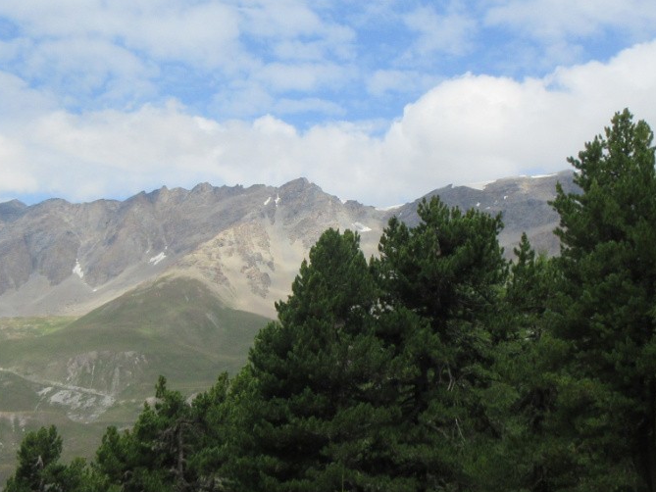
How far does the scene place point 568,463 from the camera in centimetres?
2734

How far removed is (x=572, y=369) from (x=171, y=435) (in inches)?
774

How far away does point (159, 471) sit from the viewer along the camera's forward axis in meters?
35.0

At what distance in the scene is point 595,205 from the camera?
2556 cm

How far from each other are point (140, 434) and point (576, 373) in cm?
2064

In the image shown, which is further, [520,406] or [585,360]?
[520,406]

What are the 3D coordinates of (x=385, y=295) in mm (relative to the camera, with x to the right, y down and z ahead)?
(2338, 2020, 30589)

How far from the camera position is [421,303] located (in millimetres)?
30605

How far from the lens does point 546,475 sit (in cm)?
2861

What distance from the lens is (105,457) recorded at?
3536 centimetres

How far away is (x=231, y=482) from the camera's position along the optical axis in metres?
31.2

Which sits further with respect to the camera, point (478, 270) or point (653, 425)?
point (478, 270)

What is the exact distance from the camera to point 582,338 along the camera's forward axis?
25449mm

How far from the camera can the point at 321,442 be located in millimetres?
29414

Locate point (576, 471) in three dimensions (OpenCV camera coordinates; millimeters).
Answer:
(9102, 8310, 27845)

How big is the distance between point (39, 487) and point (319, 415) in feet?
52.7

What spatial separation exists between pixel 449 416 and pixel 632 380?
6.94 m

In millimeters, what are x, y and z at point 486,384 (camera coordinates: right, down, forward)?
(6119, 5362, 29127)

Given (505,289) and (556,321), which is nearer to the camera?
(556,321)

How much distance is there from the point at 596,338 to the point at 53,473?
25976mm

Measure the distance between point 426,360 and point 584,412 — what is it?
6600 millimetres
